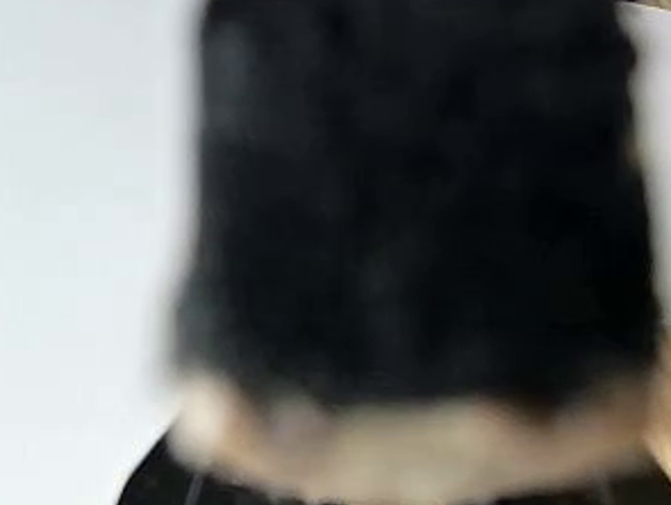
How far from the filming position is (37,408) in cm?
16.0

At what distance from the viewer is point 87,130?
0.728ft

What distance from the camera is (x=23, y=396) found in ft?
0.527

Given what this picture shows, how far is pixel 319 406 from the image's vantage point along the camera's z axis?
0.060 meters

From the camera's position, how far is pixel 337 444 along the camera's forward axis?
61 mm

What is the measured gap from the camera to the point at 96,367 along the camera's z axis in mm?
169

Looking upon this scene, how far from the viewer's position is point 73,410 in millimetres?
161

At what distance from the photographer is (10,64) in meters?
0.234
